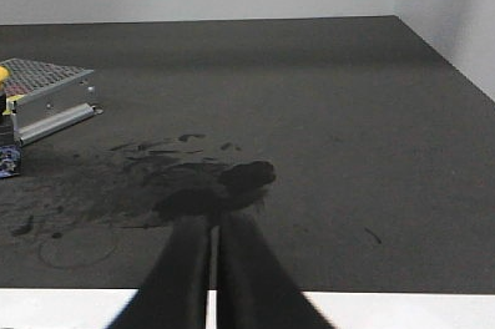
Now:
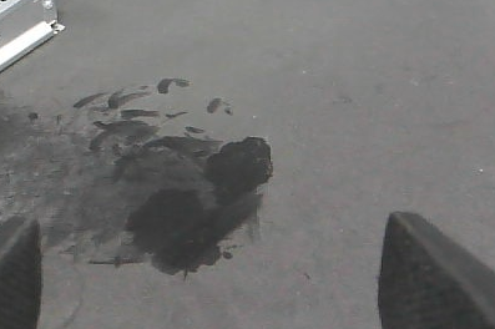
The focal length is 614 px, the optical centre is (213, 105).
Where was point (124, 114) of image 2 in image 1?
[151, 152]
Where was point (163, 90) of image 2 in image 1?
[184, 140]
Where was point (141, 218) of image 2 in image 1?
[165, 204]
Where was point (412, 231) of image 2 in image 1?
on the gripper
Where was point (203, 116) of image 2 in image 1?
[217, 152]
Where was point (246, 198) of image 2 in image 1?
[253, 192]
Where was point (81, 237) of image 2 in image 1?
[116, 215]
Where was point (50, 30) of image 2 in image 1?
[91, 111]
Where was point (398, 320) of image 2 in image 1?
on the gripper
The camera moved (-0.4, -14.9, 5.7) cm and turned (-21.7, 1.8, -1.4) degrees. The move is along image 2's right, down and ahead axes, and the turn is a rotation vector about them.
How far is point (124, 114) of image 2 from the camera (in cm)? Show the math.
Same point in image 1: (151, 152)
Lens distortion: small
Without the rotation = (151, 152) rotated by (21.7, -1.8, 1.4) degrees = (130, -89)
Shift in y = -89 - 114 = -203 px
Pixels from centre = -89 - 105 = -194 px
Depth = (focal length × move down - pixels from centre × move ahead) / shift = (614 × (-14.9) - (-194) × 5.7) / (-203) = (-9148.6 - (-1105.8)) / (-203) = -8042.8 / (-203) = 39.6 cm
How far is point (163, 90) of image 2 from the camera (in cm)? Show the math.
Same point in image 1: (184, 140)
Lens distortion: small
Without the rotation = (184, 140) rotated by (21.7, -1.8, 1.4) degrees = (164, -101)
Shift in y = -101 - 90 = -191 px
Pixels from centre = -101 - 105 = -206 px
Depth = (focal length × move down - pixels from centre × move ahead) / shift = (614 × (-14.9) - (-206) × 5.7) / (-191) = (-9148.6 - (-1174.2)) / (-191) = -7974.4 / (-191) = 41.8 cm
